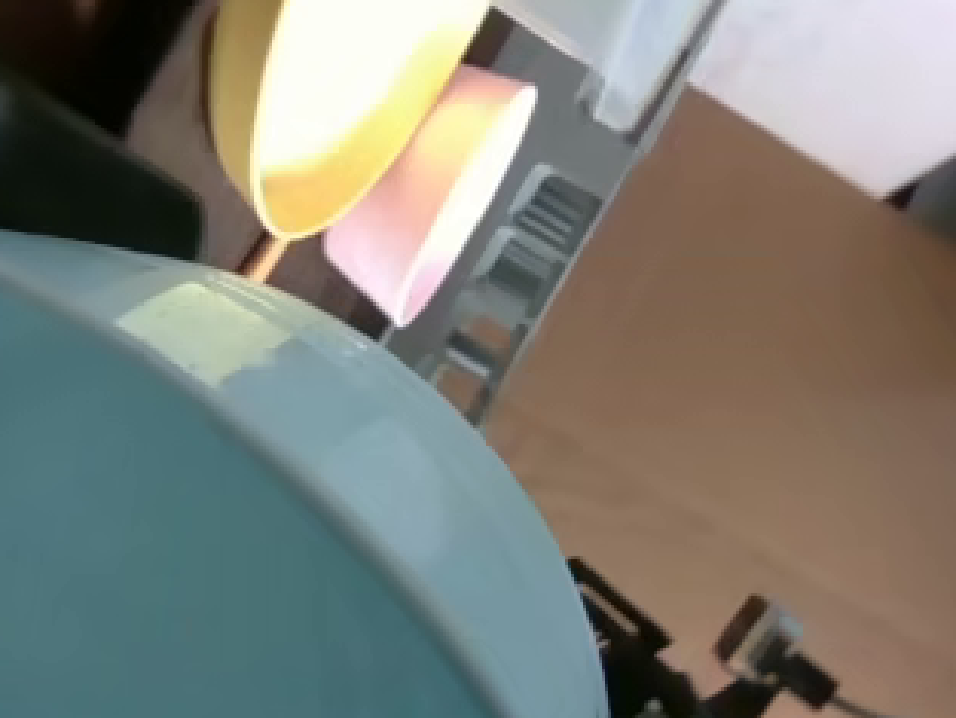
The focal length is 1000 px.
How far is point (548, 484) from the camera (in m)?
1.095
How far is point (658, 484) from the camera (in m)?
1.103
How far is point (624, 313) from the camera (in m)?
1.098
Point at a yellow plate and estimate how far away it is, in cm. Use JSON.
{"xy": [349, 16], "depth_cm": 31.8}
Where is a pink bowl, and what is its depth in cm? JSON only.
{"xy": [395, 239], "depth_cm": 38.7}
